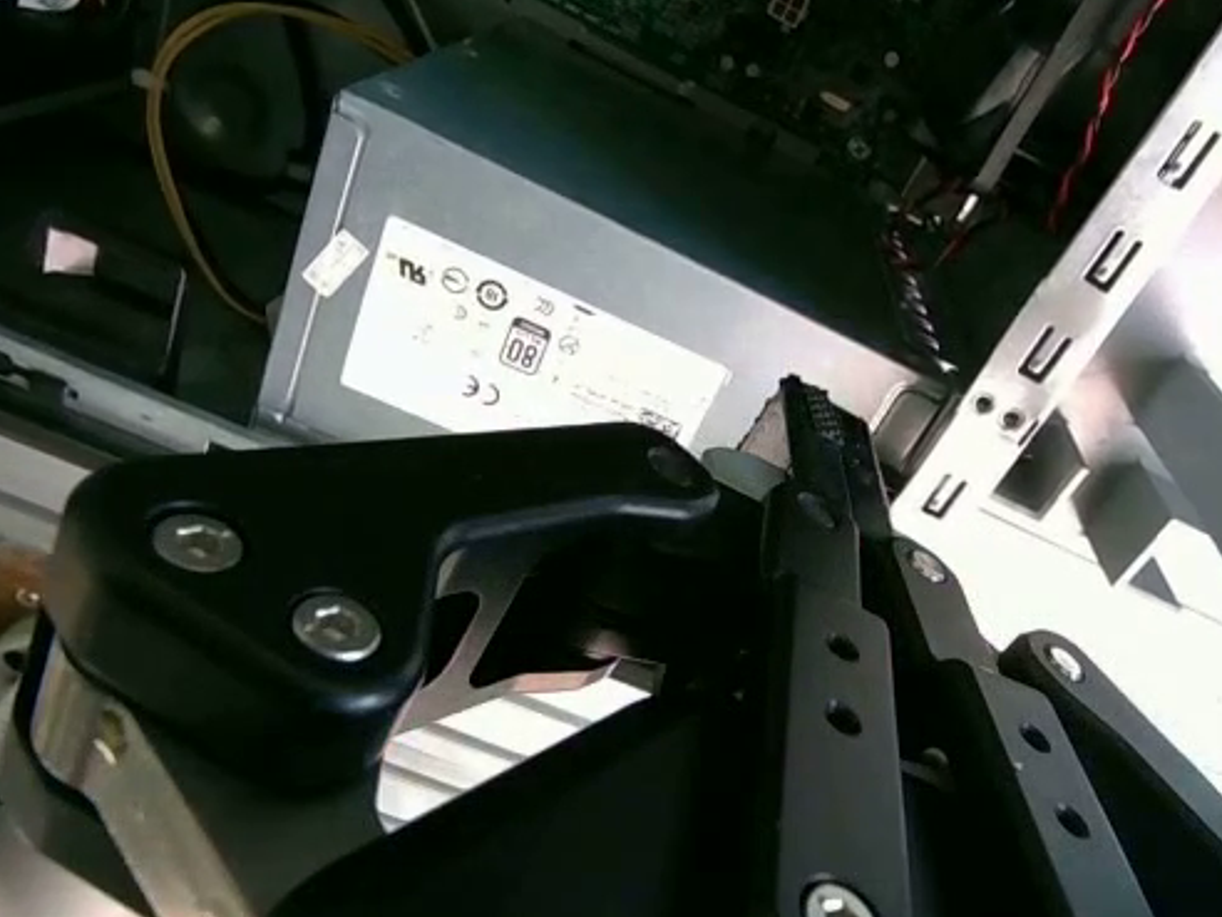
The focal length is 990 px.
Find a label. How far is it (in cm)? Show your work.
Location: (473, 346)
Edge pixels: (364, 298), (687, 444)
Size in the image = sqrt((687 - 364)**2 + (444 - 298)**2) = 354 px
Actual size ~ 7.7 cm
Distance = focal length * actual size / size in the image = 990 * 7.7 / 354 = 21.5 cm
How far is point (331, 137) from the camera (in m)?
0.194
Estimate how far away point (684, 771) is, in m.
0.083
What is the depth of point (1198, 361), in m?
0.371
